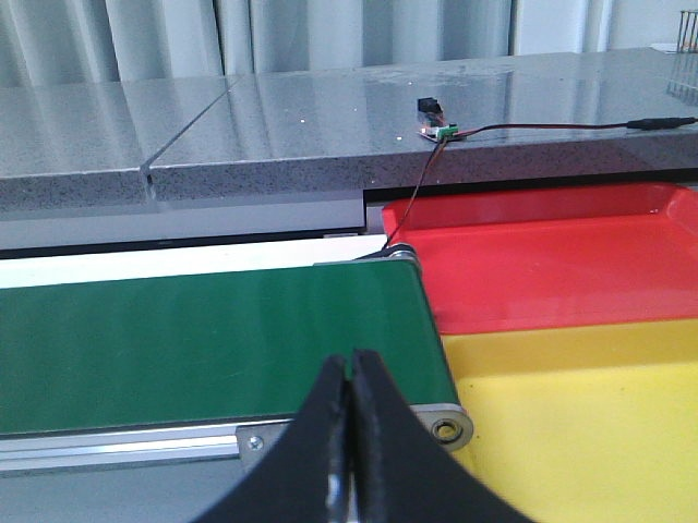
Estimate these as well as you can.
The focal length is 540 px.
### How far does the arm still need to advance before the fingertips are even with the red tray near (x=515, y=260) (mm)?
I'd say 390 mm.

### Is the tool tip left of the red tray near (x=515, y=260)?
yes

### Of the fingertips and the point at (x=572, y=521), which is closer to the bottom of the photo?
The point at (x=572, y=521) is nearer the bottom of the photo than the fingertips.

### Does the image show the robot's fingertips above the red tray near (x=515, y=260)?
No.

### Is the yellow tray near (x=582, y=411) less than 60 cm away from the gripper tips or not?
yes

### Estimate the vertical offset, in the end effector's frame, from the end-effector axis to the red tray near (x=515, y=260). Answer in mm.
Go 124 mm down.

